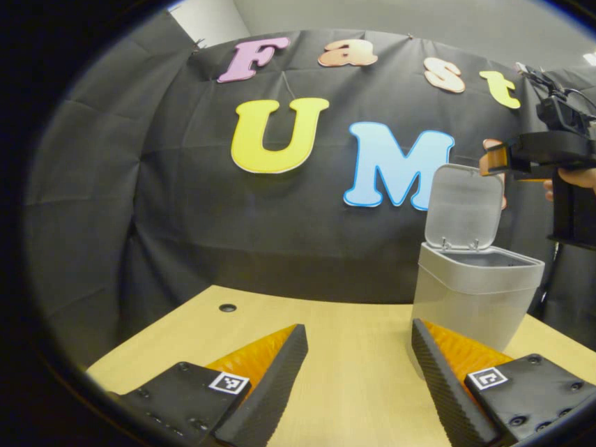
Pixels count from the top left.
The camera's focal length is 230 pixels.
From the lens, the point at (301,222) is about 73.6 centimetres away.
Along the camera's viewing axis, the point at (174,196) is 80.2 centimetres out.
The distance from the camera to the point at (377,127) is 65.9 centimetres.
